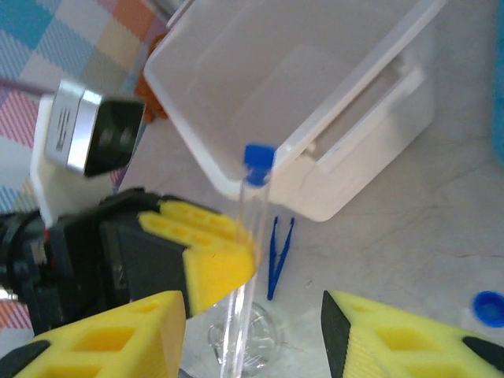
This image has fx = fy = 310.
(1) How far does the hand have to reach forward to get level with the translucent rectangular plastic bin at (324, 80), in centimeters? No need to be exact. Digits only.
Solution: 42
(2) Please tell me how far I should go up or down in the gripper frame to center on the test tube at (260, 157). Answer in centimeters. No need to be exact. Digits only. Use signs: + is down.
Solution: -2
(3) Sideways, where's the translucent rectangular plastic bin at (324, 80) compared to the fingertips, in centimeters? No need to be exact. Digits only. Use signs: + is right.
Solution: 11
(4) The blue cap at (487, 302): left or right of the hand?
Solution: right
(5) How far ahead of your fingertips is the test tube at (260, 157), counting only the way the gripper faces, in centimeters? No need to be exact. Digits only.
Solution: 7
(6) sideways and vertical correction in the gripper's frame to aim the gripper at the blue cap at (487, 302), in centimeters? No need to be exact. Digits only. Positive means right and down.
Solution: (11, 4)
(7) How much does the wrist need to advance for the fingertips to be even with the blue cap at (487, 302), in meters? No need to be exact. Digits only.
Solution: 0.04
